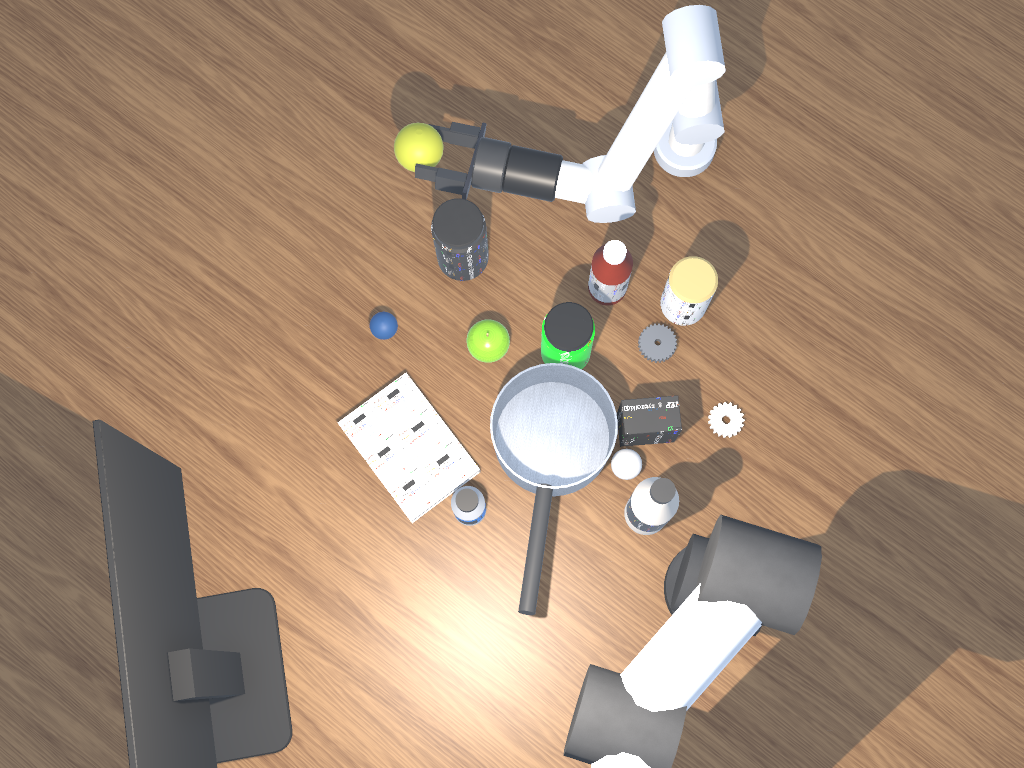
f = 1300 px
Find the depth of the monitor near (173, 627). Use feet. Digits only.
5.0
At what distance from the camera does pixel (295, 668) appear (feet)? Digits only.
5.8
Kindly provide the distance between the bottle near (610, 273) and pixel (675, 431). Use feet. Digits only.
0.7
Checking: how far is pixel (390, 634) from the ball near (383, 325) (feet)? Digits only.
1.4
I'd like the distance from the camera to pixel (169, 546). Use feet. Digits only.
5.2
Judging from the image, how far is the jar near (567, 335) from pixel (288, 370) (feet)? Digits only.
1.4
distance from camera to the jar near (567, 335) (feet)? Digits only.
5.6
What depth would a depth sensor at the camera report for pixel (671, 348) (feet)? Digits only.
6.0
